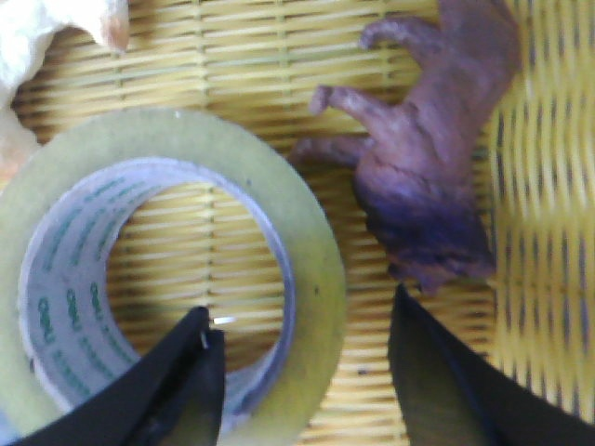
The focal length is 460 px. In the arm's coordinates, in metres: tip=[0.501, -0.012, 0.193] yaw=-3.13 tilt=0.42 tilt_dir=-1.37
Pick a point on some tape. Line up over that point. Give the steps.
Tape: at (67, 204)
Spot straight below the gripper: (309, 327)
Offset right in the picture ≈ -0.071 m
Offset up in the picture ≈ 0.037 m
Picture right, in the arm's axes = (cos(yaw), sin(yaw)) = (cos(-3.13), sin(-3.13)) = (-1.000, -0.012)
Picture up, in the arm's axes = (-sin(yaw), cos(yaw)) = (0.012, -1.000)
Move = offset right × picture right + offset up × picture up = -0.071 × (-1.000, -0.012) + 0.037 × (0.012, -1.000) = (0.071, -0.036) m
Target = tip + move = (0.501, -0.012) + (0.071, -0.036) = (0.572, -0.048) m
Length of the move = √(0.071² + (-0.036)²) = 0.080 m
Lined up before moving (within 0.02 m)? 0.080 ≥ 0.02, so no
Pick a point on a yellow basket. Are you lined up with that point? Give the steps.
Yellow basket: at (246, 60)
Spot straight below the gripper: (309, 327)
Offset right in the picture ≈ -0.025 m
Offset up in the picture ≈ 0.094 m
Picture right, in the arm's axes = (cos(yaw), sin(yaw)) = (cos(-3.13), sin(-3.13)) = (-1.000, -0.012)
Picture up, in the arm's axes = (-sin(yaw), cos(yaw)) = (0.012, -1.000)
Move = offset right × picture right + offset up × picture up = -0.025 × (-1.000, -0.012) + 0.094 × (0.012, -1.000) = (0.026, -0.094) m
Target = tip + move = (0.501, -0.012) + (0.026, -0.094) = (0.527, -0.106) m
Length of the move = √(0.026² + (-0.094)²) = 0.098 m
Lined up (within 0.02 m)? 0.098 ≥ 0.02, so no
